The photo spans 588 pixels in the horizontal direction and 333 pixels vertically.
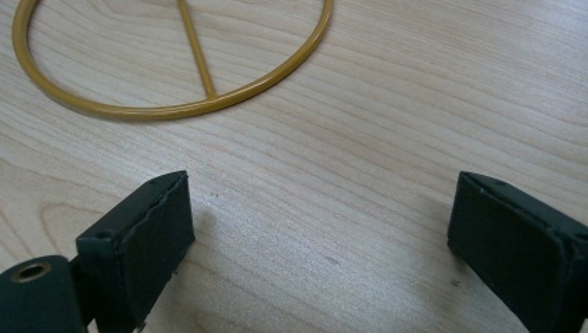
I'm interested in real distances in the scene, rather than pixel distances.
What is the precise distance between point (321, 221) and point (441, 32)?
0.14 m

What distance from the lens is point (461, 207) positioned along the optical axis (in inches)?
3.55

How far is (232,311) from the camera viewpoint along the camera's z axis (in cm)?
11.5

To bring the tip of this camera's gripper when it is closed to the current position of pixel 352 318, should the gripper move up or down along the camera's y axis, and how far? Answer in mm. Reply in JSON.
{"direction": "down", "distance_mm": 51}

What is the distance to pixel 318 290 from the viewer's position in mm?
118

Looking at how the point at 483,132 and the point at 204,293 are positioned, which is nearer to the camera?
the point at 204,293

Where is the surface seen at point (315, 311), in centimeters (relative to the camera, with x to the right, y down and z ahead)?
(0.8, 5.6, 11.5)

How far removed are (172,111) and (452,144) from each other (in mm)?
138

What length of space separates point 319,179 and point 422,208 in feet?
0.15

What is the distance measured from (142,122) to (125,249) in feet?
0.34

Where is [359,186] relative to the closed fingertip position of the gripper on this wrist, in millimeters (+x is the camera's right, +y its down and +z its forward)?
(21, 3, 24)

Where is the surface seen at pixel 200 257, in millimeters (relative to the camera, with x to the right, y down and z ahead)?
(-38, 37, 124)

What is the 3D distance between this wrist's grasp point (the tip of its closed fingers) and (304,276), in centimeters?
3.9

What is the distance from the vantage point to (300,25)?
0.600ft

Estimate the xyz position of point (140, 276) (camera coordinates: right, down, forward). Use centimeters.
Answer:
(-3.5, 2.6, 6.9)

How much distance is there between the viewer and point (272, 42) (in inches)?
6.94

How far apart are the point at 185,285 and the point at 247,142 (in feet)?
0.22

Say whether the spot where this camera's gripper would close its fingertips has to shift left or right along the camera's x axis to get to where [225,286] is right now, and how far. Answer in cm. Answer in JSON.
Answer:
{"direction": "left", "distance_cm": 3.6}

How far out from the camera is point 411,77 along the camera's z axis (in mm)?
163

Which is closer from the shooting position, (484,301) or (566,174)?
(484,301)

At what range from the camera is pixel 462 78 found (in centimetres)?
16.2

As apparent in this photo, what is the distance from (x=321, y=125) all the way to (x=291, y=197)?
0.04 m

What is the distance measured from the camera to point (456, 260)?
0.12 metres

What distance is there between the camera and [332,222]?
0.13 m
